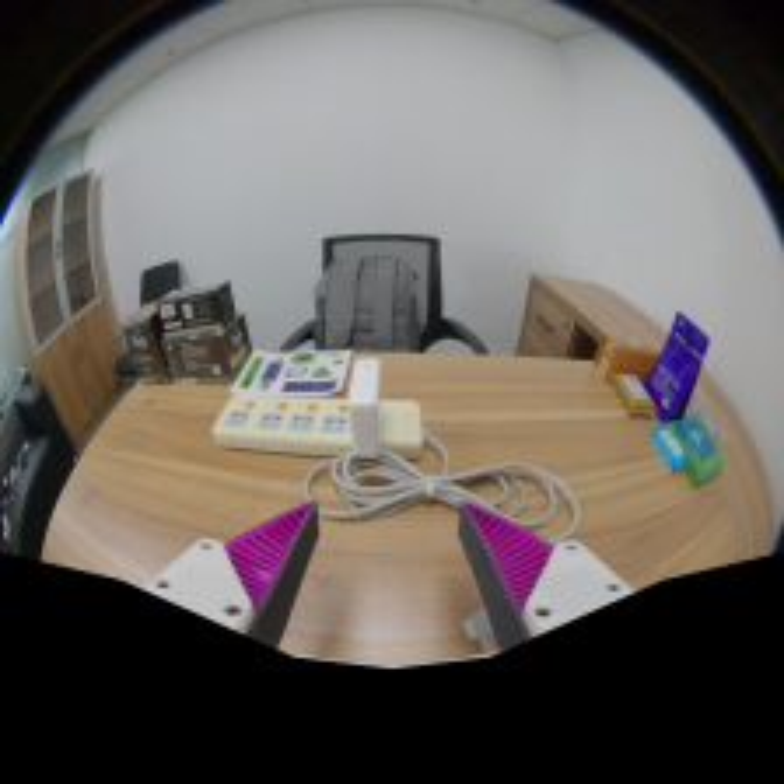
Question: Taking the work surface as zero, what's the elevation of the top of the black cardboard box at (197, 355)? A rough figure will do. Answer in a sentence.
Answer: It reaches 99 mm.

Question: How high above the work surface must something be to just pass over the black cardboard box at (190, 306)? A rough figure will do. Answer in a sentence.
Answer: Its top is 165 mm up.

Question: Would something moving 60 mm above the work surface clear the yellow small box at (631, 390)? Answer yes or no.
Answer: Yes

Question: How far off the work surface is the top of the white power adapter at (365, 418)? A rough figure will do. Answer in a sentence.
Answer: It reaches 110 mm.

